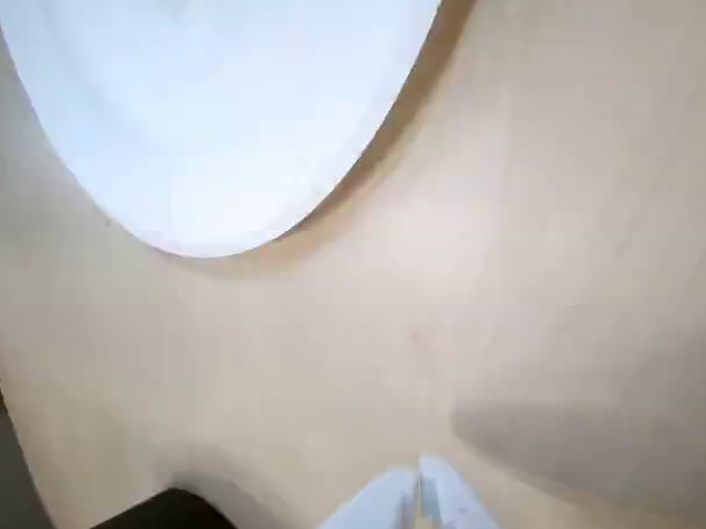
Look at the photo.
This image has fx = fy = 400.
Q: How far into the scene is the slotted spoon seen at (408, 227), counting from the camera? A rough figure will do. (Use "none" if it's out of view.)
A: none
